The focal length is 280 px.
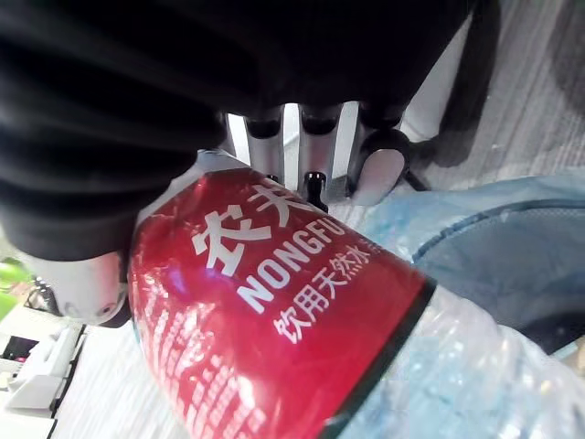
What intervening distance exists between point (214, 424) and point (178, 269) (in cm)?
3.6

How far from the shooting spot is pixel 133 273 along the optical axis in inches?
3.02

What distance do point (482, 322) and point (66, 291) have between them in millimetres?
107

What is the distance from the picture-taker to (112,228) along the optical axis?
0.226 ft

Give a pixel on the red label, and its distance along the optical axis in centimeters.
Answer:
[266,312], 6.1 centimeters

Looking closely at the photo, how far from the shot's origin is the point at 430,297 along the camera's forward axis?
0.062 meters

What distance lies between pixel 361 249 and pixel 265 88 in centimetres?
4.4

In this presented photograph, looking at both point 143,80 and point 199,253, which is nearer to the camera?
point 143,80

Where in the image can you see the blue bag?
[512,248]

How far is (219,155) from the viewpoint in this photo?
8.6cm

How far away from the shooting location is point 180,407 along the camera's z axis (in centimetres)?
6.6

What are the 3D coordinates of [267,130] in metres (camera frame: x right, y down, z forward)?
(-0.007, -0.043, 0.119)

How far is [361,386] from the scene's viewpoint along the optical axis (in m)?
0.054

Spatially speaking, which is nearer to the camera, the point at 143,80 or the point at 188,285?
the point at 143,80

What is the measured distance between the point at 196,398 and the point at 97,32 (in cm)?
7.2

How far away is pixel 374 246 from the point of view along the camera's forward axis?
0.242 feet

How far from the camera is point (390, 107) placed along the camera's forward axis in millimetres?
79

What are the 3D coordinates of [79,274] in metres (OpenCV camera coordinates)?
(-0.056, 0.013, 0.076)
